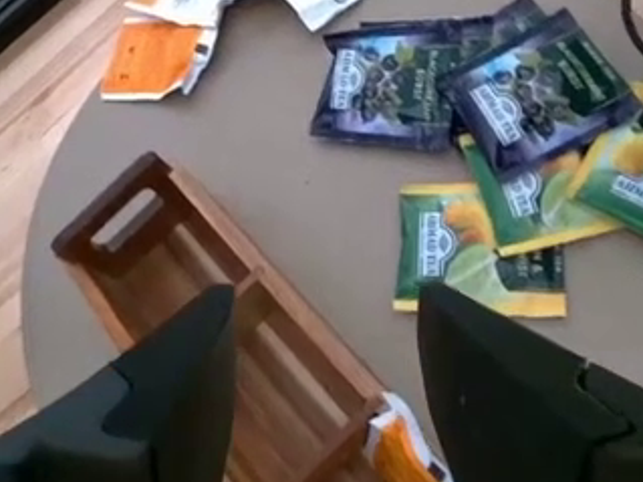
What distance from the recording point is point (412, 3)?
37.6cm

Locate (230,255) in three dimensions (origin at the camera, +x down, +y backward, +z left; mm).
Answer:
(7, -339, 48)

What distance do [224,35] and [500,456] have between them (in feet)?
1.216

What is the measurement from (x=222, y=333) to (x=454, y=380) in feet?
0.105

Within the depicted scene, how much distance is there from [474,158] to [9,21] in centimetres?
34.7

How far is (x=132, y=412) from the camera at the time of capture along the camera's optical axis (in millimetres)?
64

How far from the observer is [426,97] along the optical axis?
0.335 m

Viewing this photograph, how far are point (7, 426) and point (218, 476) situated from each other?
32.0 cm

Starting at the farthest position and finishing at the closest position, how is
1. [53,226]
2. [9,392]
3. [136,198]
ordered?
[53,226], [9,392], [136,198]

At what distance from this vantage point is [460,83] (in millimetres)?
328

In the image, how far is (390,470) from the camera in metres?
0.275

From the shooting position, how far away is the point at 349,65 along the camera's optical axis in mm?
348

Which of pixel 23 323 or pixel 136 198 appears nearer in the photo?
pixel 136 198

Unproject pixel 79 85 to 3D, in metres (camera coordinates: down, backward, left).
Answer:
(-0.106, -0.427, 0.165)

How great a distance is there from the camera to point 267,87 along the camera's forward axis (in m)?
0.384

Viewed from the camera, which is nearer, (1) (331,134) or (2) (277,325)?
(2) (277,325)

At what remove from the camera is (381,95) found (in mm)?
343

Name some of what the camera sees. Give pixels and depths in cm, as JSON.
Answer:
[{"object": "brown wooden tray", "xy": [289, 392], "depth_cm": 31.4}, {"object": "orange sachet", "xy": [404, 454], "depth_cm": 24.5}]
